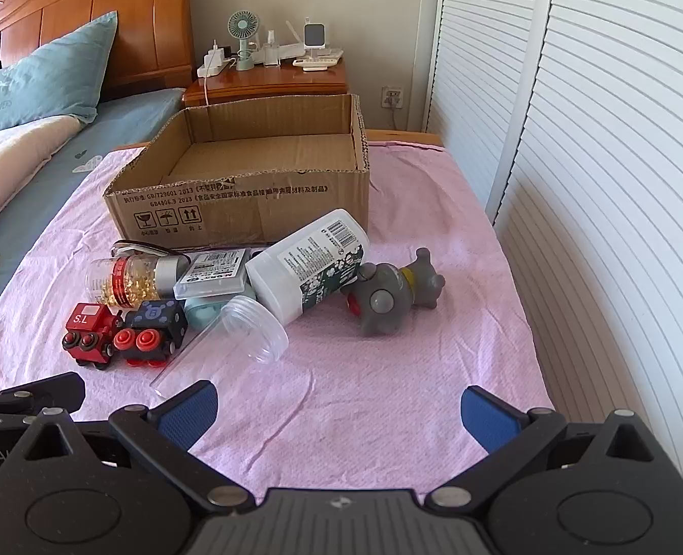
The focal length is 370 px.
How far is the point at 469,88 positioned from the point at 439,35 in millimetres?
376

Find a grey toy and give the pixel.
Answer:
(388, 296)

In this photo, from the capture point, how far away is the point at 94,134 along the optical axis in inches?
31.92

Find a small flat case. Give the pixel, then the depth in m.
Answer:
[215, 265], 0.300 m

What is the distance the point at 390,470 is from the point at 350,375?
0.075 metres

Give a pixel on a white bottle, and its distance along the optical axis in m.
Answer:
(312,265), 0.251 m

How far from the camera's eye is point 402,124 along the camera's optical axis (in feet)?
4.692

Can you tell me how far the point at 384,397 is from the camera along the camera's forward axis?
24.9 centimetres

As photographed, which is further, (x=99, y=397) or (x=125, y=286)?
(x=125, y=286)

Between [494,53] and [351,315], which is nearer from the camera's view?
[351,315]

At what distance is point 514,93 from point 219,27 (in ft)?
3.355

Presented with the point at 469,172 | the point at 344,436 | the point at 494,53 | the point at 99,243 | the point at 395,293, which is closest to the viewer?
the point at 344,436

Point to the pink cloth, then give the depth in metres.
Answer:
(378, 383), 0.256 metres

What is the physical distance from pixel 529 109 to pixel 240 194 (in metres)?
0.546

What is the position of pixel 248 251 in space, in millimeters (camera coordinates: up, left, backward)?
(24, 84, -334)

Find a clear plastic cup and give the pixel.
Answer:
(237,336)

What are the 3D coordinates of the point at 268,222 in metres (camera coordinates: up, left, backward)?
(0.050, 0.066, -0.335)

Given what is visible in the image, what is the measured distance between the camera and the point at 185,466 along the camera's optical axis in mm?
61

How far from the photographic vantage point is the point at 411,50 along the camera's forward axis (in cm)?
121.1

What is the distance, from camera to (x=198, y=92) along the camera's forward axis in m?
0.933

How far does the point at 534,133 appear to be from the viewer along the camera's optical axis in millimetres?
563

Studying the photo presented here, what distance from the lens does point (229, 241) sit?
1.140 ft
